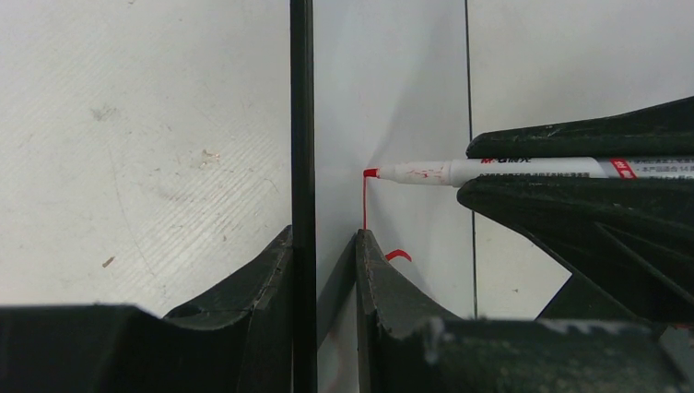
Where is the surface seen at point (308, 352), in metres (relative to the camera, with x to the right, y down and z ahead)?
(-0.012, 0.048, 0.123)

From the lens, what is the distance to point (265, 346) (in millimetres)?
83

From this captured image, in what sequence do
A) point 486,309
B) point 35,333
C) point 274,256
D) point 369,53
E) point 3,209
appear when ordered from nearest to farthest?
point 35,333 → point 274,256 → point 369,53 → point 3,209 → point 486,309

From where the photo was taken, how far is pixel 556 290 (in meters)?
0.43

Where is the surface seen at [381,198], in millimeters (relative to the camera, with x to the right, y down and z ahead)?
(15, 1, 175)

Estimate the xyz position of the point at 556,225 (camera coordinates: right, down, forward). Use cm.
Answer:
(6.3, 0.9, 12.1)

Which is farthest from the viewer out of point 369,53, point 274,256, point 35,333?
point 369,53

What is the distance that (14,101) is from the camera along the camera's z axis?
1.072 ft

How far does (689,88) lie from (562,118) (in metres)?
0.17

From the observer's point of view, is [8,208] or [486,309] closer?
[8,208]

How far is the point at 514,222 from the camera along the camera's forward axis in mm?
130

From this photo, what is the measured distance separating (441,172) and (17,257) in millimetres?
368

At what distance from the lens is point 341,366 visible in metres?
0.14

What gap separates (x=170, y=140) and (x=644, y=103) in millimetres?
501

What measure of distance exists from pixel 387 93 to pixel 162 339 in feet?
0.54

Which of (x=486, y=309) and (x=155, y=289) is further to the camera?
(x=486, y=309)

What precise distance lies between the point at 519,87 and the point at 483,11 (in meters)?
0.09

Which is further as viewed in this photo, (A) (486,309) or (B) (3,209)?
(A) (486,309)

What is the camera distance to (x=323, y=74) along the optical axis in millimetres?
135

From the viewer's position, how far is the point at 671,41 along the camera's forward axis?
0.45 meters

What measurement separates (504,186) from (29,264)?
38.4 centimetres

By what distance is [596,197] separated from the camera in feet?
0.36

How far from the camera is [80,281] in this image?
33.8 centimetres
